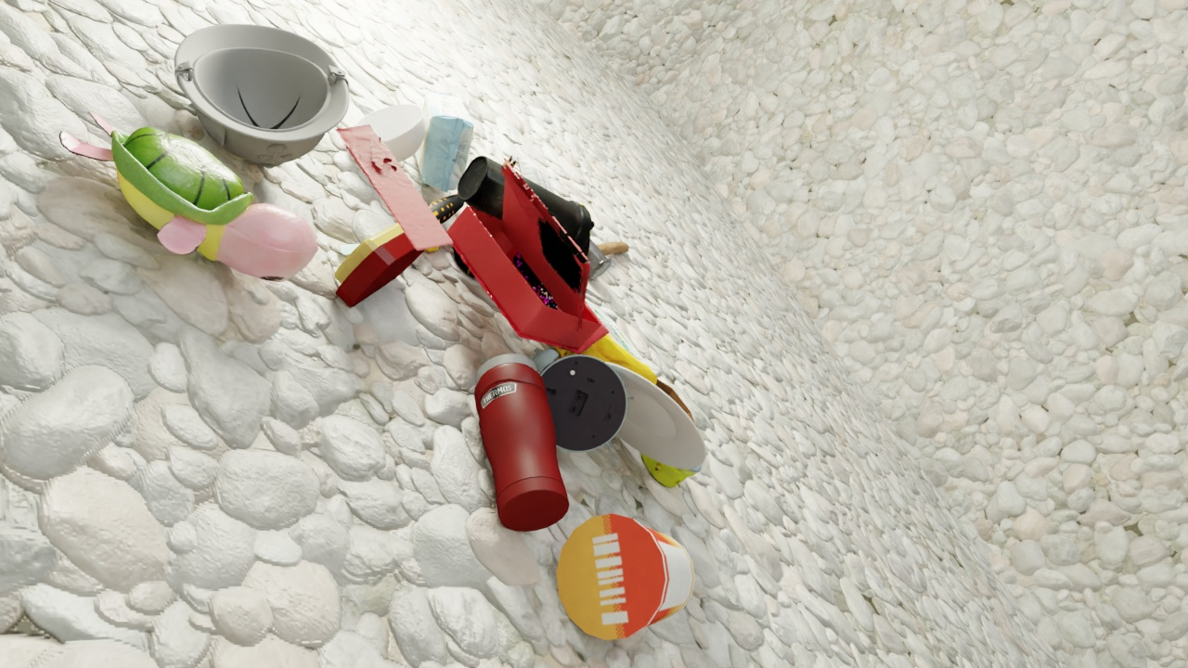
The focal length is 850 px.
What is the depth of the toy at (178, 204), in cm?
81.6
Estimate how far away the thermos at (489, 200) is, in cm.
125.8
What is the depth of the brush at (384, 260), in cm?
100.9
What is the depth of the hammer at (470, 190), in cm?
127.8
